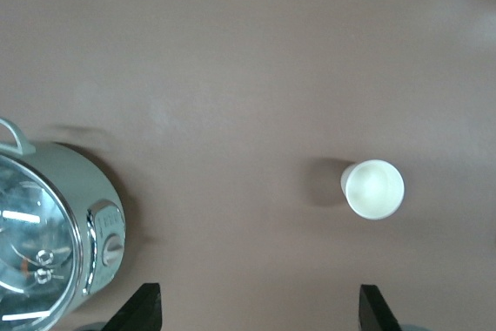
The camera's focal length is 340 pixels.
Before I pick it up, is the cup at x=372, y=184 wider than 0.2 m? (yes/no) -> no
Along the viewing direction, how far away is the cup at x=372, y=184 in meters? -> 0.464 m
